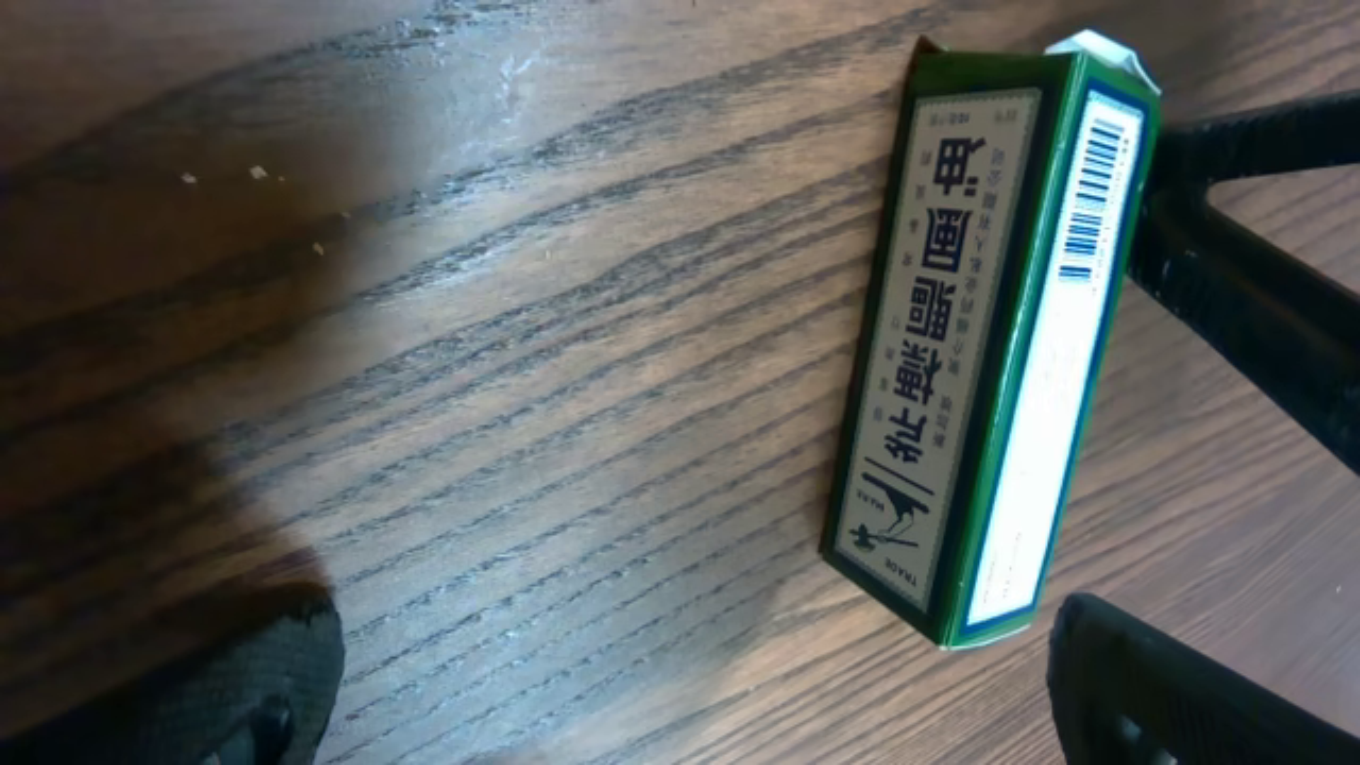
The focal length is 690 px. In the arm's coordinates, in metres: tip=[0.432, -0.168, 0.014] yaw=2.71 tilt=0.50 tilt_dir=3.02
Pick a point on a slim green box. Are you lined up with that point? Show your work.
Slim green box: pixel (1027, 128)
Going straight down, the gripper lands at: (608, 545)
Gap right in the picture ≈ 0.057 m
Gap up in the picture ≈ 0.067 m
Picture right, in the arm's axes = (cos(yaw), sin(yaw)) = (cos(2.71), sin(2.71)) = (-0.908, 0.418)
Picture up, in the arm's axes = (-sin(yaw), cos(yaw)) = (-0.418, -0.908)
Move = gap right · picture right + gap up · picture up = 0.057 · (-0.908, 0.418) + 0.067 · (-0.418, -0.908) = (-0.080, -0.037) m
Target = tip + move = (0.432, -0.168) + (-0.080, -0.037) = (0.352, -0.205) m
Distance to move = √((-0.080)² + (-0.037)²) = 0.088 m
Lined up (within 0.02 m)? 0.088 ≥ 0.02, so no
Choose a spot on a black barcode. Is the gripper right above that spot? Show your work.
Black barcode: pixel (1097, 151)
Going straight down, the gripper lands at: (608, 545)
Gap right in the picture ≈ 0.066 m
Gap up in the picture ≈ 0.064 m
Picture right, in the arm's axes = (cos(yaw), sin(yaw)) = (cos(2.71), sin(2.71)) = (-0.908, 0.418)
Picture up, in the arm's axes = (-sin(yaw), cos(yaw)) = (-0.418, -0.908)
Move = gap right · picture right + gap up · picture up = 0.066 · (-0.908, 0.418) + 0.064 · (-0.418, -0.908) = (-0.087, -0.031) m
Target = tip + move = (0.432, -0.168) + (-0.087, -0.031) = (0.345, -0.199) m
Distance to move = √((-0.087)² + (-0.031)²) = 0.092 m
Lined up (within 0.02 m)? 0.092 ≥ 0.02, so no
